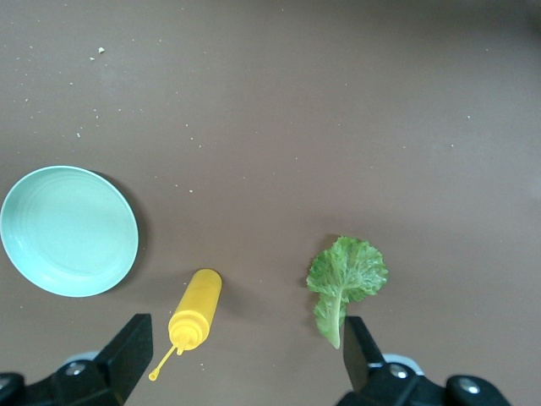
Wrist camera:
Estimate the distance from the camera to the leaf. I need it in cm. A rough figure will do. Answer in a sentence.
From the lens, the leaf is about 50cm away.
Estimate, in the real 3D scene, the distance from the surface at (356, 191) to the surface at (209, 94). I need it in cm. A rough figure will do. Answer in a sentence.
The segment joining the surface at (356, 191) and the surface at (209, 94) has a length of 26cm.
